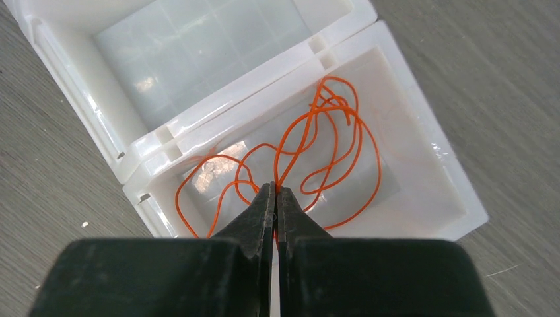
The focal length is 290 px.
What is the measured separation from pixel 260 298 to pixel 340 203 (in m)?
0.17

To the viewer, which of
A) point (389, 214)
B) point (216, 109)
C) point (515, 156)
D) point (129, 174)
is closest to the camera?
point (216, 109)

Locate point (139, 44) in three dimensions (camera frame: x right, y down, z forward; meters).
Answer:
(-0.107, -0.086, 0.213)

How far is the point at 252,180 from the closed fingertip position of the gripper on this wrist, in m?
0.07

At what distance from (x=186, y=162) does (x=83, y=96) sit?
0.264 feet

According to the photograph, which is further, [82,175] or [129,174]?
[82,175]

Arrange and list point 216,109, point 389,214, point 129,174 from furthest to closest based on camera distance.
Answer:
point 389,214 → point 129,174 → point 216,109

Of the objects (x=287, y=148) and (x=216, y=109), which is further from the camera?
(x=287, y=148)

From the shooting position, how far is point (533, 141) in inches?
9.14

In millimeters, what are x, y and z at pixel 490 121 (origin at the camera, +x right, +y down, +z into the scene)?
(170, -31, 230)

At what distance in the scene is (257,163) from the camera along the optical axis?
0.22 meters

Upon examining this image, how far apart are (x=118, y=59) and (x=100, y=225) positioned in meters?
0.13

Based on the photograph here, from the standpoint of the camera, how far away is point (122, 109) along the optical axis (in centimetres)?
19.7

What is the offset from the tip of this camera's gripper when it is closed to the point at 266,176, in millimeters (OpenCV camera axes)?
(-9, -4, 72)

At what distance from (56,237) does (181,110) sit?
0.14 meters

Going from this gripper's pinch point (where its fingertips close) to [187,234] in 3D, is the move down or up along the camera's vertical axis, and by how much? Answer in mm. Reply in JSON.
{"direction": "down", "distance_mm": 32}

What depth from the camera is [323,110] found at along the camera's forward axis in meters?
0.20

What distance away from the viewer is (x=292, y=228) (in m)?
0.09

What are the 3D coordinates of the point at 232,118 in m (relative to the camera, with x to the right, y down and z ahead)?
(-0.025, -0.020, 0.143)

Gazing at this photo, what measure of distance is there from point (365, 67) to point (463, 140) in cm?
13.0

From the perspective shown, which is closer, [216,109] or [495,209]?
[216,109]

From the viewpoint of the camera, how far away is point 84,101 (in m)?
0.17

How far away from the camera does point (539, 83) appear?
0.754 ft

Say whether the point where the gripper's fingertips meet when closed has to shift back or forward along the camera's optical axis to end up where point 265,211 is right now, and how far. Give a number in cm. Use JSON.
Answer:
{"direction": "back", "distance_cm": 4.5}

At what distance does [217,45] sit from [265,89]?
9.7cm

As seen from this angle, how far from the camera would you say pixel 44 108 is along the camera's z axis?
0.22 m

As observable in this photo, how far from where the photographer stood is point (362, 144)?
221 millimetres
